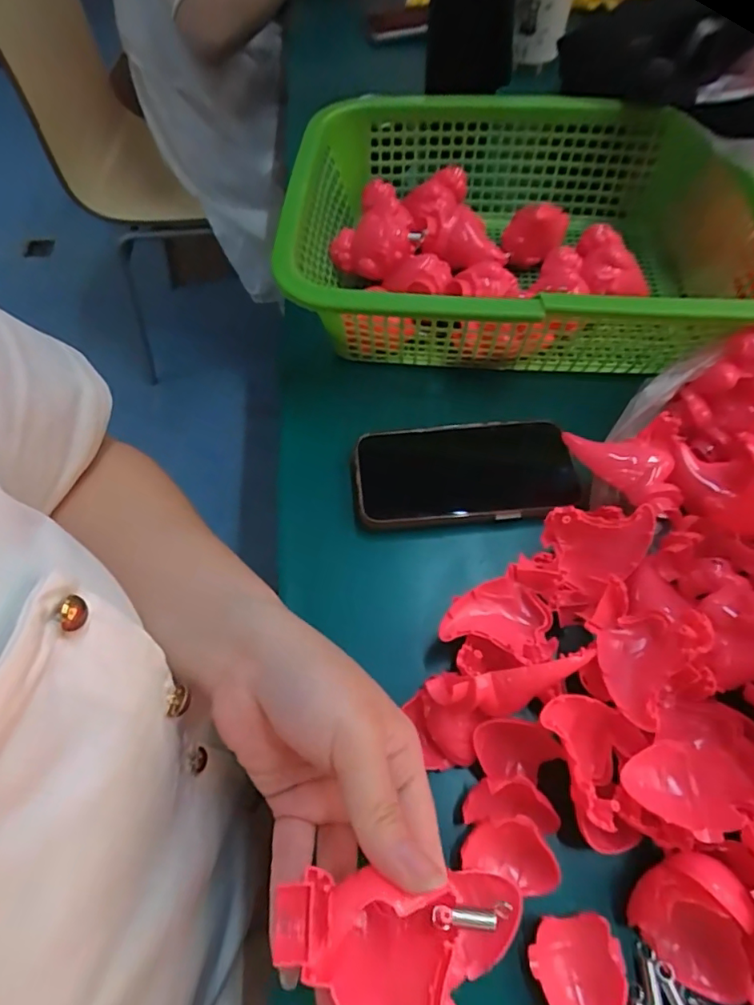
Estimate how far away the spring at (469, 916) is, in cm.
18.8
